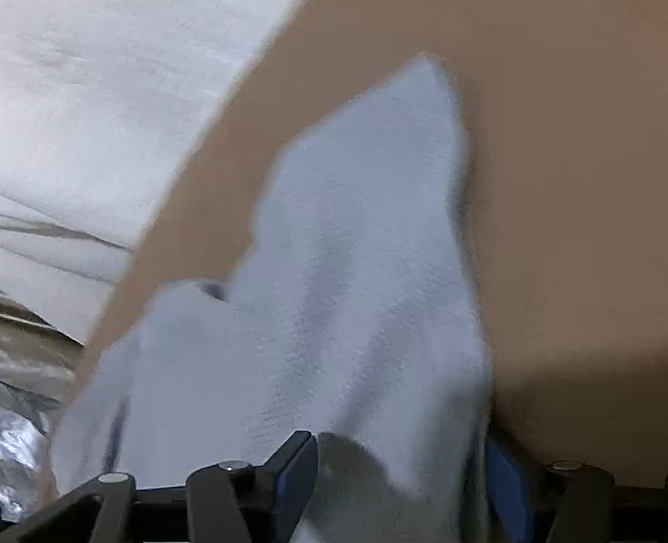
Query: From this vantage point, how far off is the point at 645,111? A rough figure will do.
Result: 11 centimetres
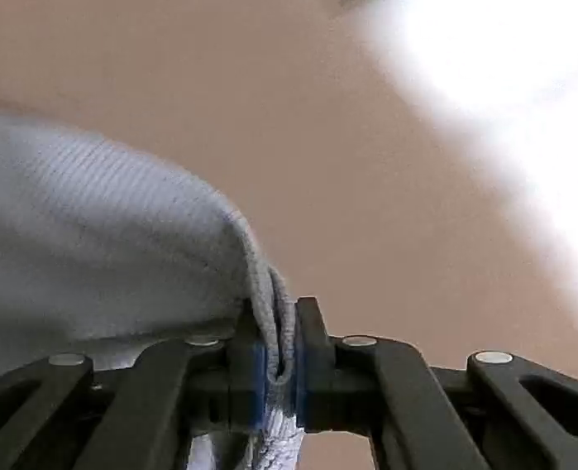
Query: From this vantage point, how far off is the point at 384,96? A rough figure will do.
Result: 43 centimetres
